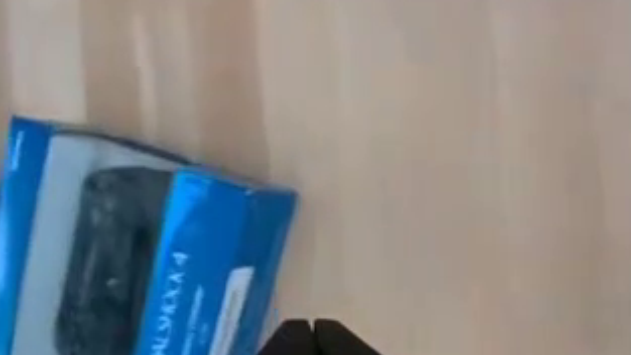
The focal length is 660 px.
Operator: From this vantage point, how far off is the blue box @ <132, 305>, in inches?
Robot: 15.7 inches
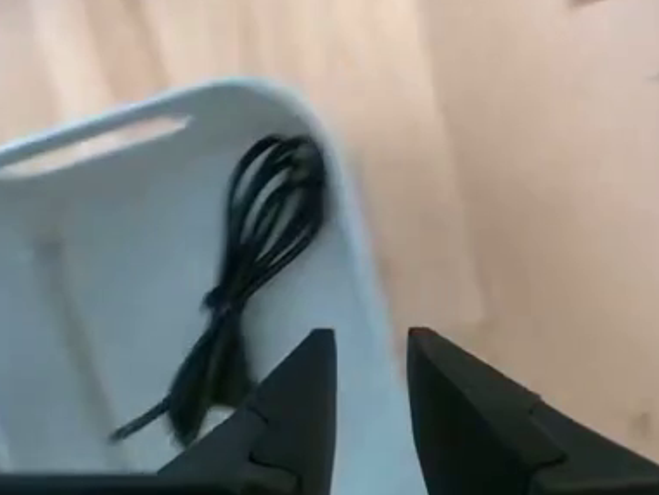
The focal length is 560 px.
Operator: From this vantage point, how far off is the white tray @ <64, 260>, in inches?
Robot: 8.7 inches
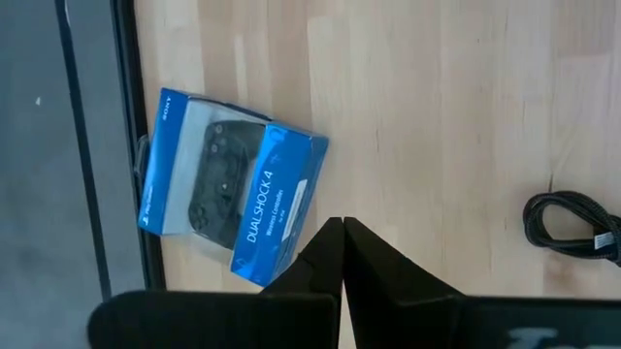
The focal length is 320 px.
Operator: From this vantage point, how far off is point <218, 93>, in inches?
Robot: 15.9 inches
